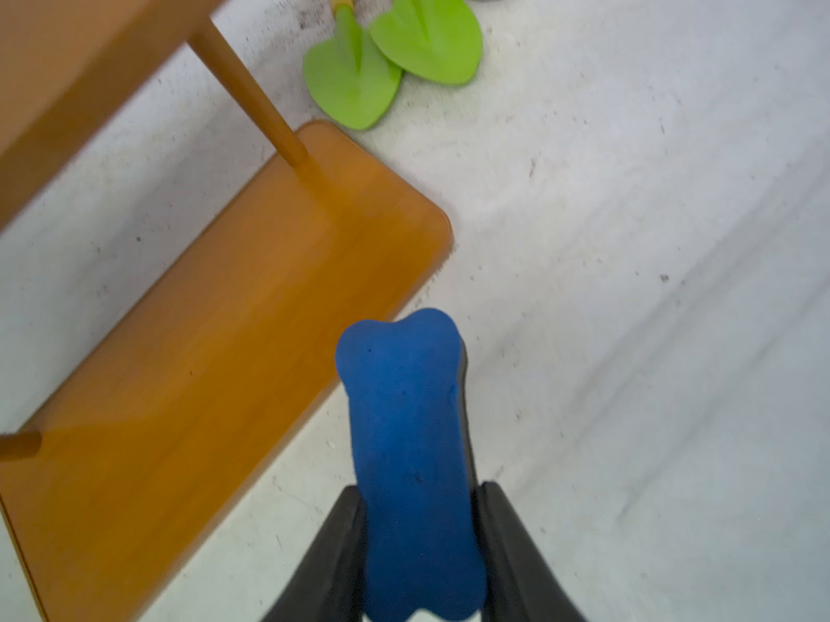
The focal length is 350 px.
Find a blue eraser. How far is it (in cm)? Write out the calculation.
Location: (412, 538)
Endpoints: (355, 474), (466, 461)
Apparent size = sqrt((466 - 355)^2 + (474 - 461)^2) = 112 px
Physical size ≈ 2.8 cm
Distance from the camera = focal length * physical size / apparent size = 350 * 2.8 / 112 = 8.7 cm
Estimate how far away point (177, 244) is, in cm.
24.8
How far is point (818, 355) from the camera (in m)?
0.16
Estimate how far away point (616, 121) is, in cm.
20.6
